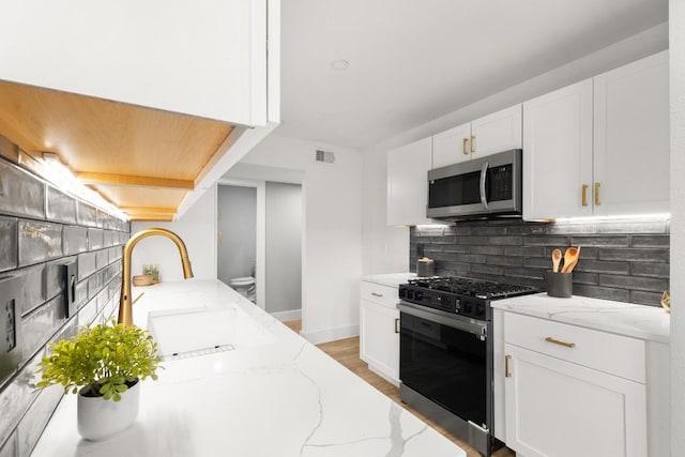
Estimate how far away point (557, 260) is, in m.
2.13
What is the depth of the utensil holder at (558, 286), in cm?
206.3
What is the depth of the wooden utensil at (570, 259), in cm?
208.4
